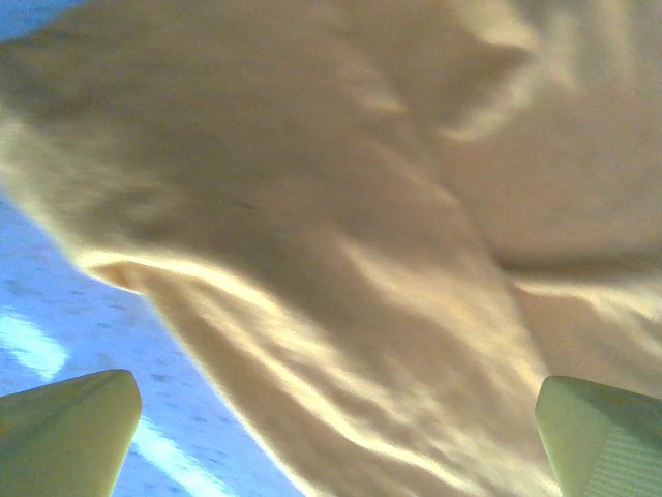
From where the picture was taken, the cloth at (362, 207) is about 17 centimeters away.
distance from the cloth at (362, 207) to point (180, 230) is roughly 7 centimeters
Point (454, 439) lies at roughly 20 centimeters from the camera.
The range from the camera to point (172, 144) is 15 centimeters.
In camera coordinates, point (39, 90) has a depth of 13 centimeters.
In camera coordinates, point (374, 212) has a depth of 17 centimeters.
